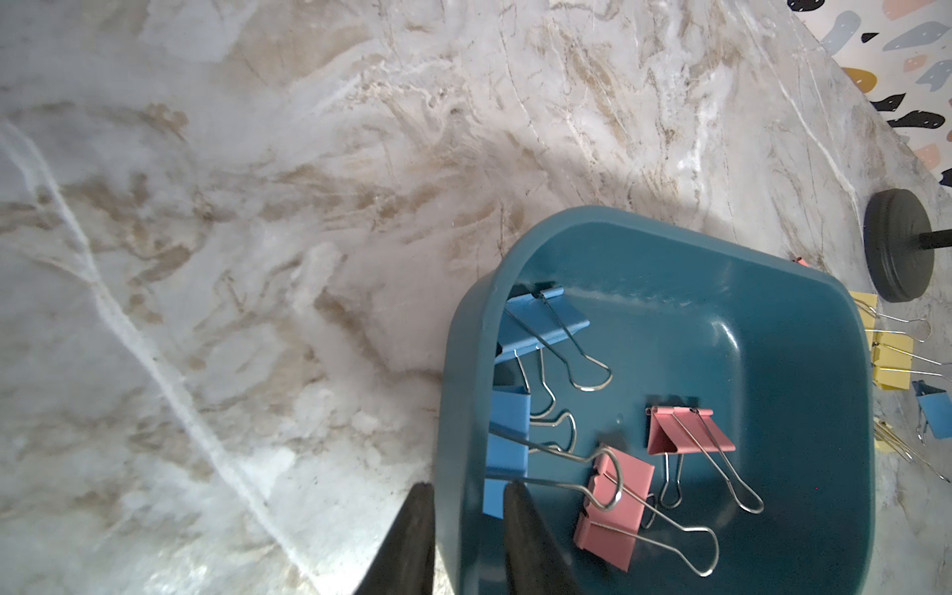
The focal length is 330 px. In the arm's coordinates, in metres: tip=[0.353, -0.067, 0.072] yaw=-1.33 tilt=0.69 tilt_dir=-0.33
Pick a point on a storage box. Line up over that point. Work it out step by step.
Storage box: at (772, 318)
Where the gripper would land: (415, 437)
Error right in the image ~ 0.209 m
Error up in the image ~ 0.054 m
Image right, in the arm's axes = (cos(yaw), sin(yaw)) = (cos(-1.33), sin(-1.33)) = (0.238, -0.971)
Image up, in the arm's axes = (-sin(yaw), cos(yaw)) = (0.971, 0.238)
Move = error right * image right + error up * image up = 0.209 * (0.238, -0.971) + 0.054 * (0.971, 0.238) = (0.102, -0.190) m
Goal = tip + move = (0.353, -0.067) + (0.102, -0.190) = (0.455, -0.257) m
Length of the move = sqrt(0.102**2 + (-0.190)**2) = 0.216 m
Lined up before the move (within 0.02 m)? 0.216 >= 0.02, so no
